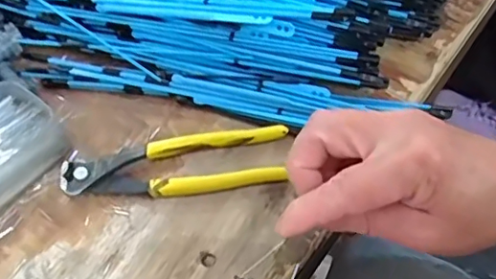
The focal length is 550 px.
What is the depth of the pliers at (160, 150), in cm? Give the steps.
Edge pixels: (61, 182), (288, 128)
Real span across the line of sight: about 17.3 cm
Span in the image = sqrt((288 - 61)^2 + (182 - 128)^2) = 233 px
Distance = focal length * real span / span in the image = 550 * 17.3 / 233 = 40.8 cm
